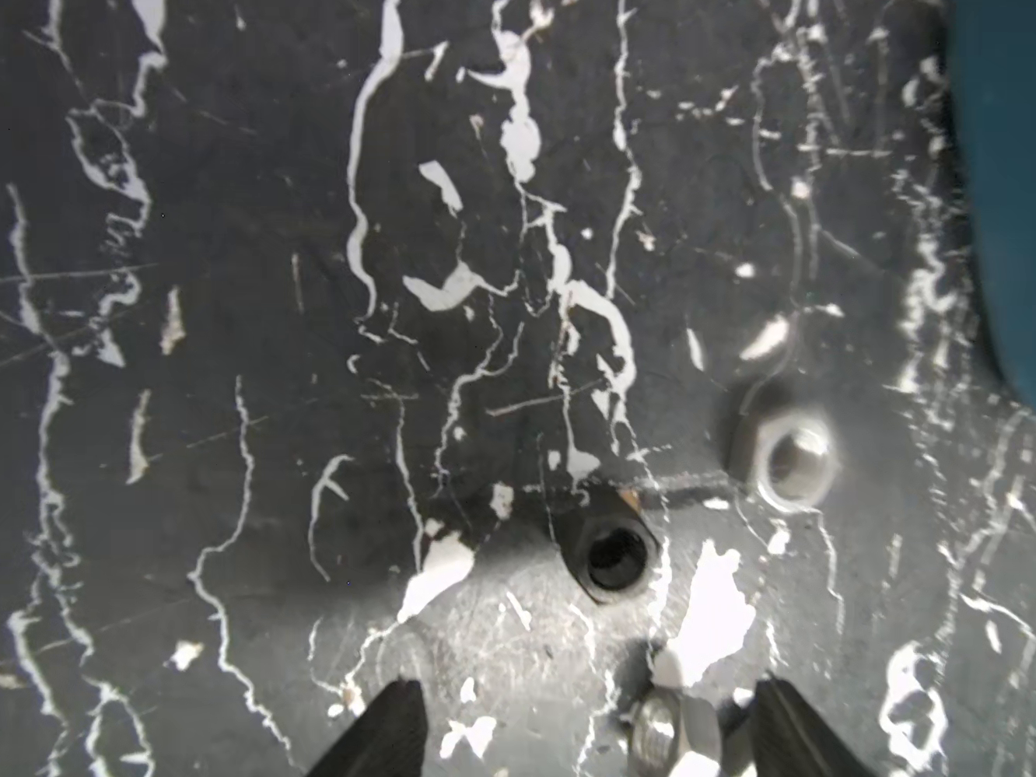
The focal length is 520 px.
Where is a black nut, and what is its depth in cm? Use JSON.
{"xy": [606, 542], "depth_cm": 12.8}
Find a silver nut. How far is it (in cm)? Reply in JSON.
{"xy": [673, 736], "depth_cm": 12.6}
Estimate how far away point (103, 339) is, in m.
0.102
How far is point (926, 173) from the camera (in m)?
0.139
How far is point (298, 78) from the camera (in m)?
0.104
